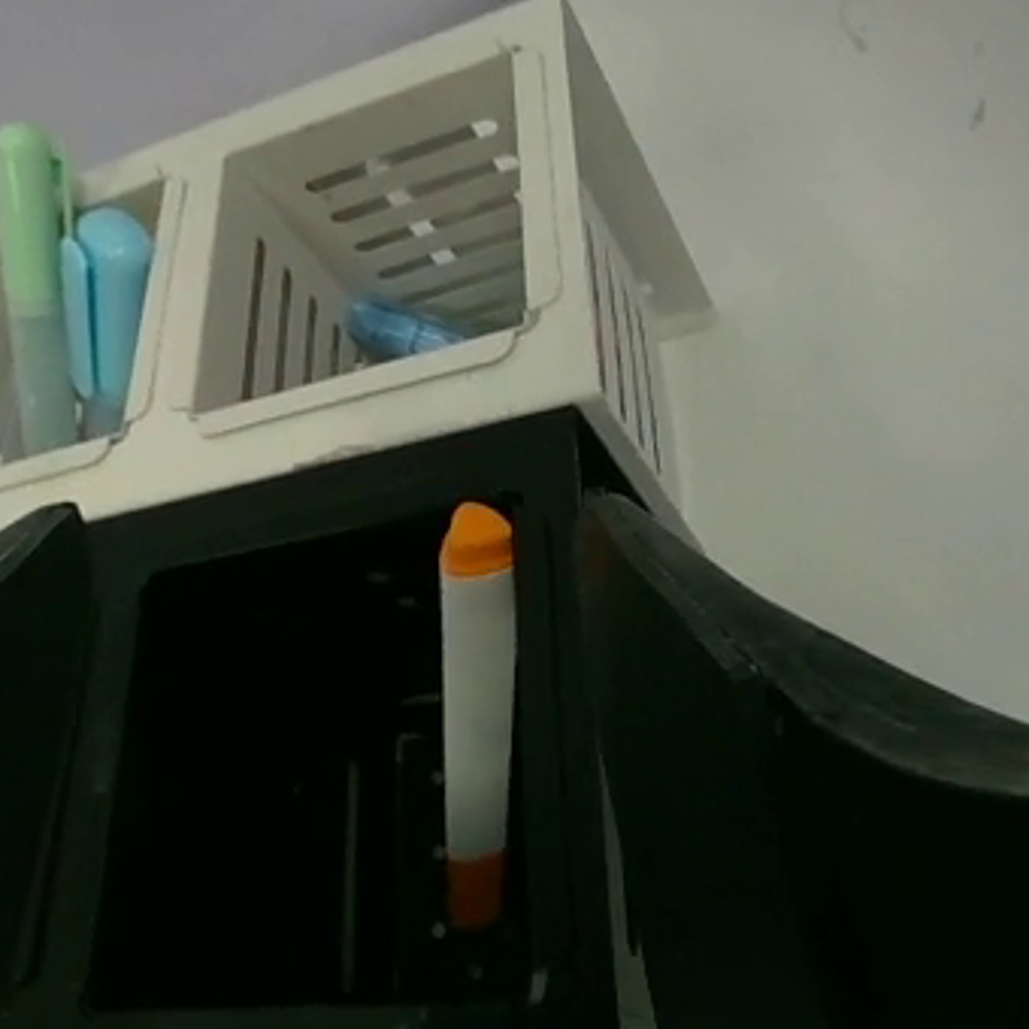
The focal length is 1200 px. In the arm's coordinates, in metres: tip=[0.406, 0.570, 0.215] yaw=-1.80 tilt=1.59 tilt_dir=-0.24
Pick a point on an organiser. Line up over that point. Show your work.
Organiser: at (458, 180)
Where the gripper would land: (694, 914)
Gap right in the picture ~ -0.003 m
Gap up in the picture ~ 0.141 m
Picture right, in the arm's axes = (cos(yaw), sin(yaw)) = (cos(-1.80), sin(-1.80)) = (-0.227, -0.974)
Picture up, in the arm's axes = (-sin(yaw), cos(yaw)) = (0.974, -0.227)
Move = gap right * picture right + gap up * picture up = -0.003 * (-0.227, -0.974) + 0.141 * (0.974, -0.227) = (0.138, -0.029) m
New position = tip + move = (0.406, 0.570) + (0.138, -0.029) = (0.544, 0.541) m
Distance to move = sqrt(0.138**2 + (-0.029)**2) = 0.141 m
Lined up before moving (within 0.02 m)? 0.141 >= 0.02, so no
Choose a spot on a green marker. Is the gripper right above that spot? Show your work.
Green marker: at (25, 164)
Where the gripper would land: (694, 914)
Gap right in the picture ~ -0.092 m
Gap up in the picture ~ 0.138 m
Picture right, in the arm's axes = (cos(yaw), sin(yaw)) = (cos(-1.80), sin(-1.80)) = (-0.227, -0.974)
Picture up, in the arm's axes = (-sin(yaw), cos(yaw)) = (0.974, -0.227)
Move = gap right * picture right + gap up * picture up = -0.092 * (-0.227, -0.974) + 0.138 * (0.974, -0.227) = (0.155, 0.058) m
New position = tip + move = (0.406, 0.570) + (0.155, 0.058) = (0.561, 0.628) m
Distance to move = sqrt(0.155**2 + 0.058**2) = 0.165 m
Lined up (within 0.02 m)? 0.165 >= 0.02, so no
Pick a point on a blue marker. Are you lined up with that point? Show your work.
Blue marker: at (107, 255)
Where the gripper would land: (694, 914)
Gap right in the picture ~ -0.077 m
Gap up in the picture ~ 0.117 m
Picture right, in the arm's axes = (cos(yaw), sin(yaw)) = (cos(-1.80), sin(-1.80)) = (-0.227, -0.974)
Picture up, in the arm's axes = (-sin(yaw), cos(yaw)) = (0.974, -0.227)
Move = gap right * picture right + gap up * picture up = -0.077 * (-0.227, -0.974) + 0.117 * (0.974, -0.227) = (0.131, 0.048) m
New position = tip + move = (0.406, 0.570) + (0.131, 0.048) = (0.537, 0.618) m
Distance to move = sqrt(0.131**2 + 0.048**2) = 0.140 m
Lined up (within 0.02 m)? 0.140 >= 0.02, so no
